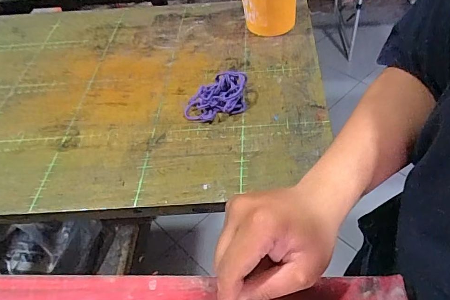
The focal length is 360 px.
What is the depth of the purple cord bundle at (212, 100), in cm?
42.6
